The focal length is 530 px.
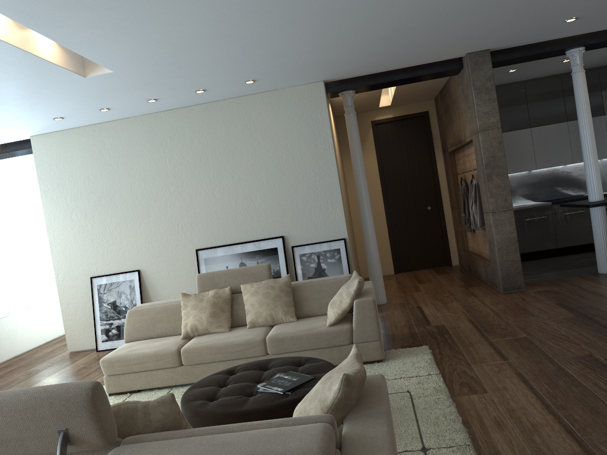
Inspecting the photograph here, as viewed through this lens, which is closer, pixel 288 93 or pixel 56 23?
pixel 56 23

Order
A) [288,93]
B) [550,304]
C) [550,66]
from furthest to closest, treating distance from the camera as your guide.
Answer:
[550,66], [288,93], [550,304]

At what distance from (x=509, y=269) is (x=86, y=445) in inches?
224

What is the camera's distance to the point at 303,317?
5.09 m

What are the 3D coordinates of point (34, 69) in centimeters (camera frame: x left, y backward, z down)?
(233, -455, -137)

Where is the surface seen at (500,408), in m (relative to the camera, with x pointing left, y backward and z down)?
(-1.24, -3.29, 1.13)

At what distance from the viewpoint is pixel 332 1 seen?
4.11m

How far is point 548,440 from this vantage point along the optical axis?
111 inches

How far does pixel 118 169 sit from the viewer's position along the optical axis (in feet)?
22.9

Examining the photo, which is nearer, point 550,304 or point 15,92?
point 15,92

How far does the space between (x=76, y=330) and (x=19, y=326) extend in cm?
125

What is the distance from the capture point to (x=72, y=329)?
7.18m

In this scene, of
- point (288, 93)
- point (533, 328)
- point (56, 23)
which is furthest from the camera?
point (288, 93)

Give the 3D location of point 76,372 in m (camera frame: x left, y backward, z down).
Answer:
(2.60, -6.03, 1.66)

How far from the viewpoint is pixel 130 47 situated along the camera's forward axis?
14.4 ft

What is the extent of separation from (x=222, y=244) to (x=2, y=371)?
3225 mm

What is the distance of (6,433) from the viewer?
188cm

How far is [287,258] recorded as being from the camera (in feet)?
22.3

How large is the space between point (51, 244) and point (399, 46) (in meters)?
5.18

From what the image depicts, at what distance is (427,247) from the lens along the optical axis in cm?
955

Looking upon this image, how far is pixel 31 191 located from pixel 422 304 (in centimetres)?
690

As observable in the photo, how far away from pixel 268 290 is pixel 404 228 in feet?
16.5

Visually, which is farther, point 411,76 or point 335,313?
point 411,76
